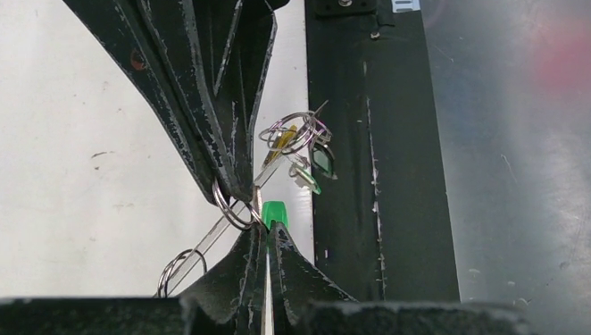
(1) Give me the range from the camera to the point at <576, 333>.
Solution: 33.3 centimeters
(2) What's the range from the camera to the point at <576, 186>?
Solution: 37.4 centimeters
(3) What's the camera depth reading for the point at <150, 144>?
Solution: 41.1 centimeters
(4) please estimate depth for the point at <566, 133>
Solution: 39.1 centimeters
(5) Could you check if the point at <534, 237> is closer to the camera than 60 centimeters?
Solution: yep
